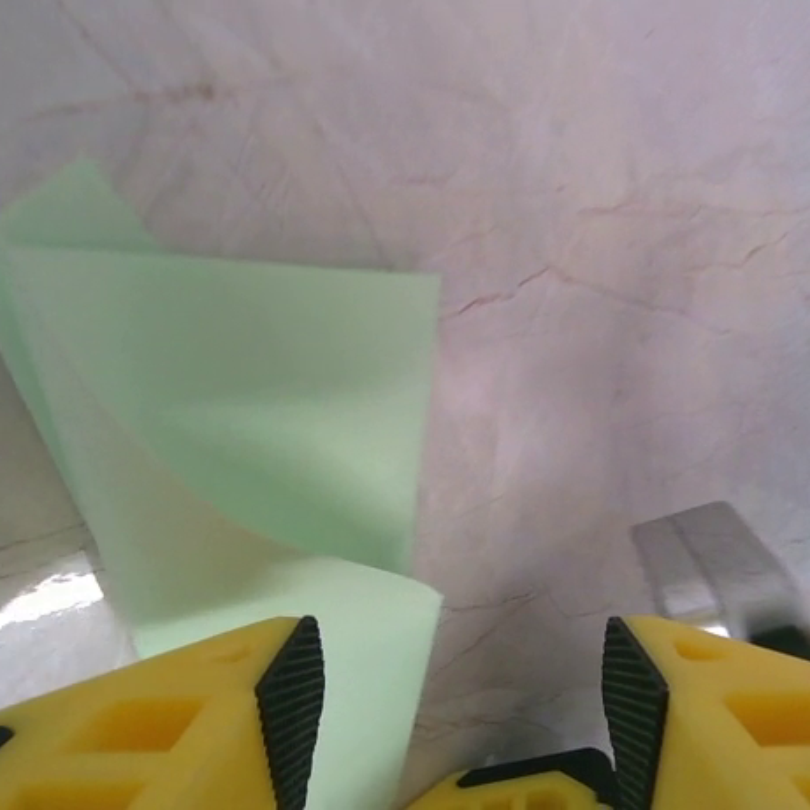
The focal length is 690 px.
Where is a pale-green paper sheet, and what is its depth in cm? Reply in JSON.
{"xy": [229, 410], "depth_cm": 11.5}
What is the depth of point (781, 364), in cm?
24.9
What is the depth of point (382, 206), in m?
0.126
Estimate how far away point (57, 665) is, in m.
0.106
